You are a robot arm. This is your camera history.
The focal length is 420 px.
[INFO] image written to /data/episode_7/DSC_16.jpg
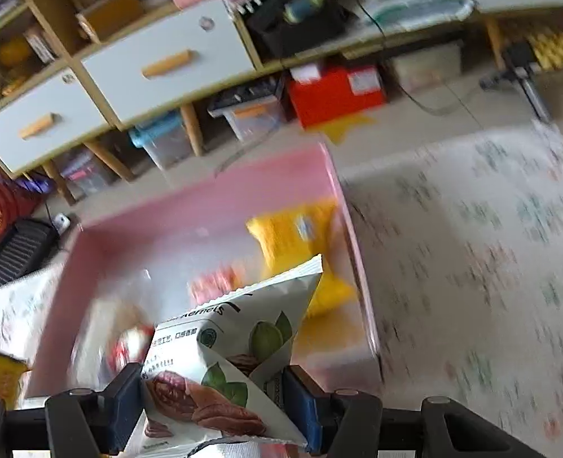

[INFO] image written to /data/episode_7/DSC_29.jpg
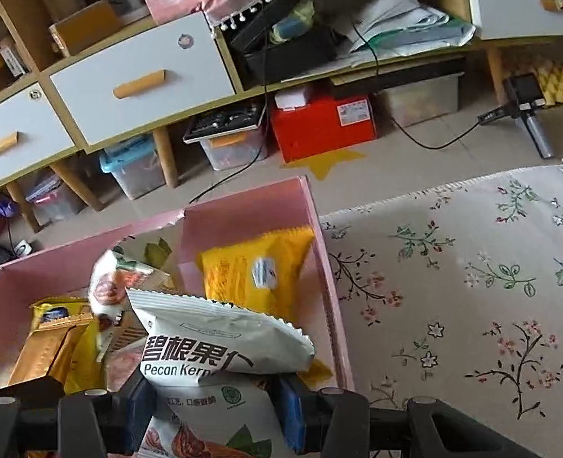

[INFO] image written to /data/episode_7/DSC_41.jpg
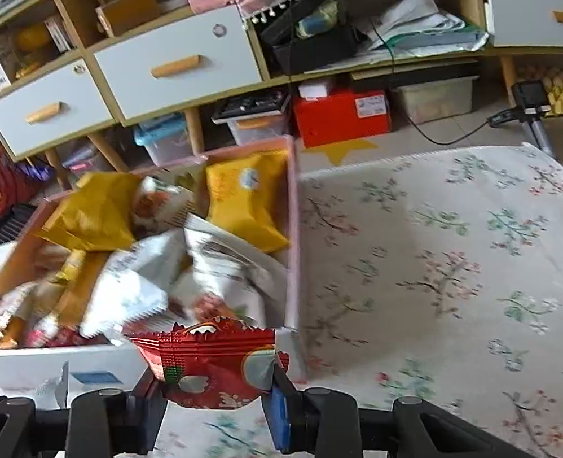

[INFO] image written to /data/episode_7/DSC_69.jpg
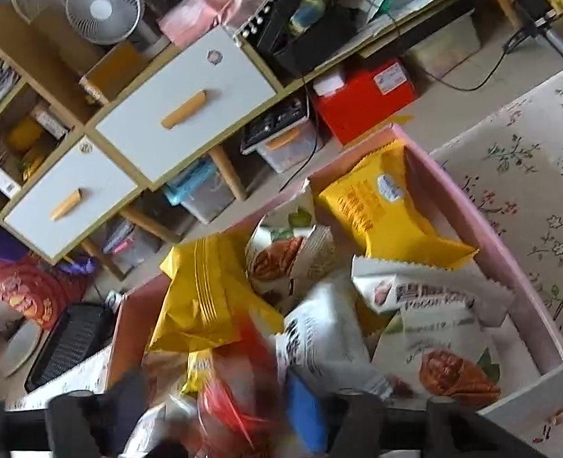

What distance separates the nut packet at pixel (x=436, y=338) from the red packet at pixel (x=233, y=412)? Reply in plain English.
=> approx 4.0 inches
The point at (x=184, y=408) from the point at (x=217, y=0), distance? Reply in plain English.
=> About 31.2 inches apart.
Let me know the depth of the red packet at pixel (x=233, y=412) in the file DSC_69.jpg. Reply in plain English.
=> Roughly 7.3 inches.
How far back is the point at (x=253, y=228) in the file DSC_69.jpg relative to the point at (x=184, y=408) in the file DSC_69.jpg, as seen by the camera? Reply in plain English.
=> About 2.7 inches.
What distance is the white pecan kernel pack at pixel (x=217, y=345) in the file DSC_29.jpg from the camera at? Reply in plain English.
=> About 4.6 inches.
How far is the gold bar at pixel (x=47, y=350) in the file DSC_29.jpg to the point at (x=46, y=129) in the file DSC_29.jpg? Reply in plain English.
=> I'd say 32.2 inches.
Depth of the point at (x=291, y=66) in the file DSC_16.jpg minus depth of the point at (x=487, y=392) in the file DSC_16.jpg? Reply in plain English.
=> 29.7 inches behind.
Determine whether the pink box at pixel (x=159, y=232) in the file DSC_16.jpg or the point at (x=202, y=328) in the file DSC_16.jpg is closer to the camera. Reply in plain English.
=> Closer: the point at (x=202, y=328) in the file DSC_16.jpg
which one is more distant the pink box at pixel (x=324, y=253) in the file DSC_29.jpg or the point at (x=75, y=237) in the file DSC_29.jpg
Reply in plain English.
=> the point at (x=75, y=237) in the file DSC_29.jpg
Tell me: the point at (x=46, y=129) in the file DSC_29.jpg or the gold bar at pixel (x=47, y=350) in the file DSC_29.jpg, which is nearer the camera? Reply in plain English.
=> the gold bar at pixel (x=47, y=350) in the file DSC_29.jpg
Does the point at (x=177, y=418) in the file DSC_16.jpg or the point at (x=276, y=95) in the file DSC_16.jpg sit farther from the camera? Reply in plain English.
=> the point at (x=276, y=95) in the file DSC_16.jpg
